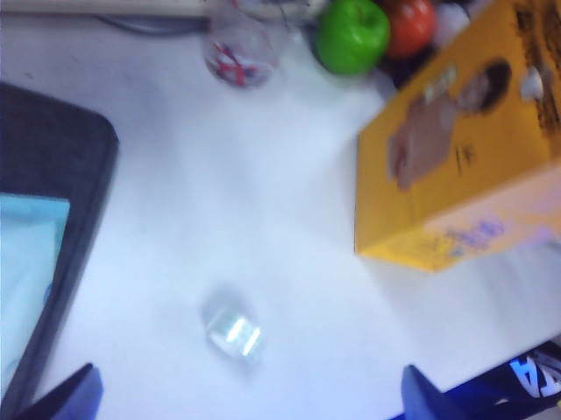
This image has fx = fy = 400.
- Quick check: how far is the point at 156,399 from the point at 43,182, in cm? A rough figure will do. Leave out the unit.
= 18
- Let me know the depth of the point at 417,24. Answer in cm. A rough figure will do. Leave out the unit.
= 45
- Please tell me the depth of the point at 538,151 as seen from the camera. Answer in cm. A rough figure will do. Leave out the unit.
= 23
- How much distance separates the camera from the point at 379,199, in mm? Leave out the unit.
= 372
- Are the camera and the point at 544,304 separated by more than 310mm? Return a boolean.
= true
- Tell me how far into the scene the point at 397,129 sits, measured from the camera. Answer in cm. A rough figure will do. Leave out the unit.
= 37
